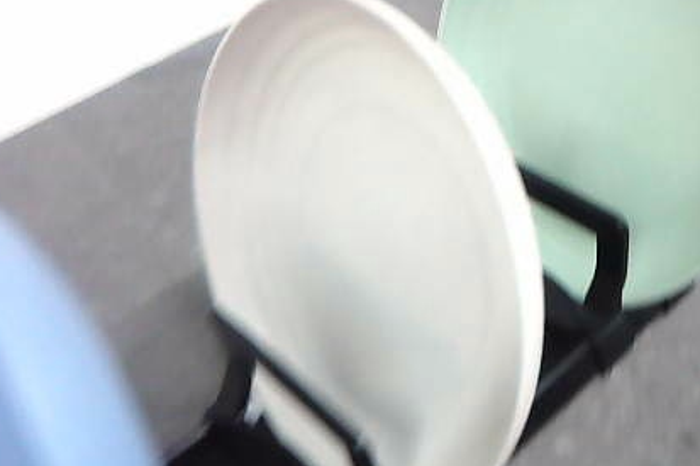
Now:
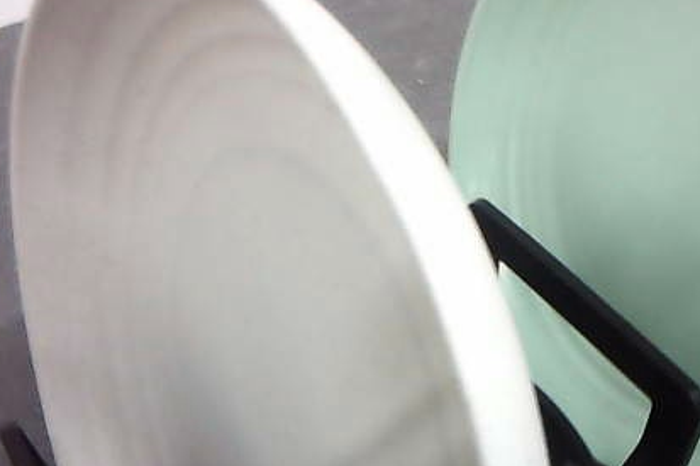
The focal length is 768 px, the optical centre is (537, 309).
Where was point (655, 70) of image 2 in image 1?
[564, 29]
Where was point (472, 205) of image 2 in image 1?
hidden
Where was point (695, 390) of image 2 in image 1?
[619, 216]
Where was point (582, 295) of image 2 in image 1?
[541, 178]
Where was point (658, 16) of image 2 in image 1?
out of view
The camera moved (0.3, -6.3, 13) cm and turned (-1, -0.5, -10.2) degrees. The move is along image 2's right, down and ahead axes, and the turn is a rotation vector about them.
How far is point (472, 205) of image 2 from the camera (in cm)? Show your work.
Match in image 1: hidden, so can't triangulate
Depth by eye ~ 26.6 cm
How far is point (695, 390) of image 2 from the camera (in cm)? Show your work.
Match in image 1: (619, 216)
Lens distortion: small
With the camera's turn undone = (619, 216) rotated by (1, 0.5, 10.2) degrees = (642, 219)
Shift in y = 219 - 390 = -171 px
Pixels from centre = 219 - 309 = -90 px
Depth = (focal length * move down - pixels from centre * move ahead) / shift = (768 * (-6.3) - (-90) * 13) / (-171) = (-4838.4 - (-1170)) / (-171) = -3668.4 / (-171) = 21.5 cm
